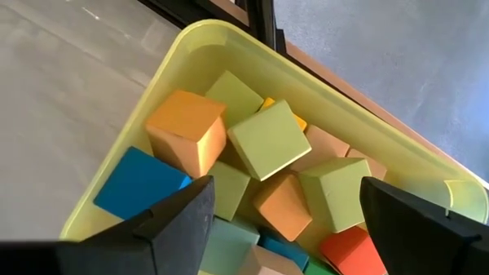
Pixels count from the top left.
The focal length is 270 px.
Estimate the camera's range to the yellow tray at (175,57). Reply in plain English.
It's roughly 11.9 centimetres from the lens.
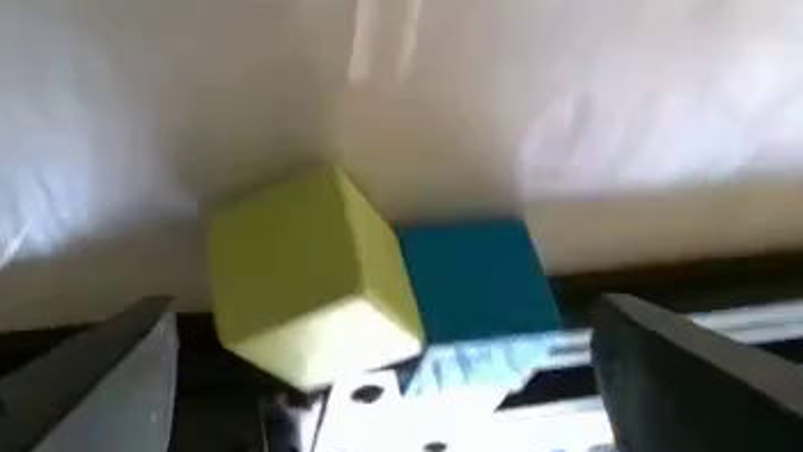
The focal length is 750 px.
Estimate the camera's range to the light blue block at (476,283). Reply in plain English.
It's roughly 15.9 centimetres from the lens.
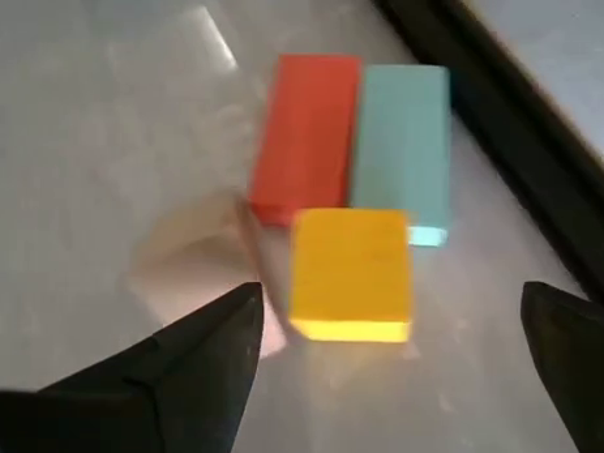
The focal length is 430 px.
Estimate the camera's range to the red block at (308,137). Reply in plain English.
It's roughly 13.7 centimetres from the lens.
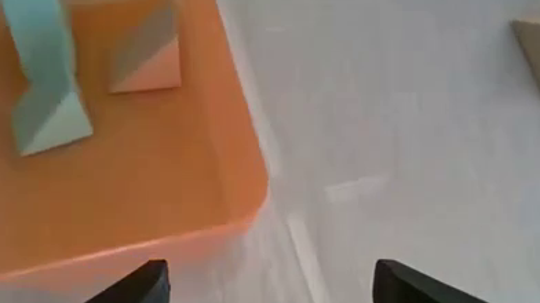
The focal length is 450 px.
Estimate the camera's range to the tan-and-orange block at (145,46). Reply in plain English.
It's roughly 23.4 centimetres from the lens.
